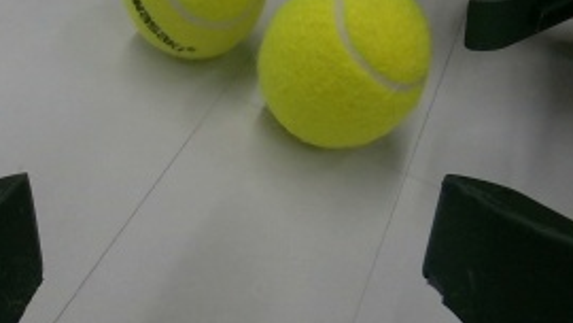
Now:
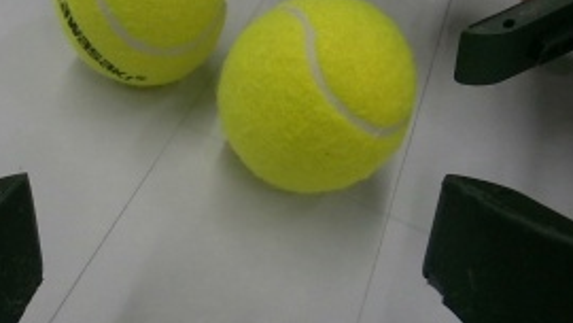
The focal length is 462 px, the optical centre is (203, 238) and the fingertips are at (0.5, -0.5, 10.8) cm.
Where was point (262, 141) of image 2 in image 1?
[295, 96]
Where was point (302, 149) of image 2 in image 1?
[330, 101]
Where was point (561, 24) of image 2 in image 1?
out of view
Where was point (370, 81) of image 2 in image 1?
[389, 42]
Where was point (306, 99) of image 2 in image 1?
[334, 57]
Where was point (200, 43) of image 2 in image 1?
[244, 19]
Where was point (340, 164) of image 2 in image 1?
[363, 116]
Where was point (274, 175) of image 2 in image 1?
[305, 128]
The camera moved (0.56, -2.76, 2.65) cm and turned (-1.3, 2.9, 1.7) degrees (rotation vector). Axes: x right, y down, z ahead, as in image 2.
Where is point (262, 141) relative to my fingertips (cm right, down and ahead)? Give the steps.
In image 1: (295, 96)
Lens distortion: small
Without the rotation = (295, 96) rotated by (1.3, -2.9, -1.7) degrees = (267, 83)
Parallax in y = 83 - 141 = -58 px
Pixels from centre = 83 - 238 = -155 px
Depth = (focal length * move down - pixels from centre * move ahead) / parallax = (462 * (-2.76) - (-155) * 2.65) / (-58) = (-1275.12 - (-410.75)) / (-58) = -864.37 / (-58) = 14.9 cm
Right of the camera = (x - centre x) * depth / focal length = (262 - 203) * 14.9 / 462 = 1.9 cm
Down from the camera = (y - centre y) * depth / focal length = (141 - 238) * 14.9 / 462 = -3.1 cm
Offset = (right, down, depth) - fingertips = (1.9, -3.1, 14.9) - (0.5, -0.5, 10.8) = (1.4, -2.6, 4.1) cm
If I closed now, would that point be between the fingertips? no
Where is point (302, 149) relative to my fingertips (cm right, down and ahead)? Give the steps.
In image 1: (330, 101)
Lens distortion: small
Without the rotation = (330, 101) rotated by (1.3, -2.9, -1.7) degrees = (302, 88)
Parallax in y = 88 - 149 = -61 px
Pixels from centre = 88 - 238 = -150 px
Depth = (focal length * move down - pixels from centre * move ahead) / parallax = (462 * (-2.76) - (-150) * 2.65) / (-61) = (-1275.12 - (-397.5)) / (-61) = -877.62 / (-61) = 14.4 cm
Right of the camera = (x - centre x) * depth / focal length = (302 - 203) * 14.4 / 462 = 3.1 cm
Down from the camera = (y - centre y) * depth / focal length = (149 - 238) * 14.4 / 462 = -2.8 cm
Offset = (right, down, depth) - fingertips = (3.1, -2.8, 14.4) - (0.5, -0.5, 10.8) = (2.6, -2.3, 3.6) cm
If I closed now, would that point be between the fingertips? no
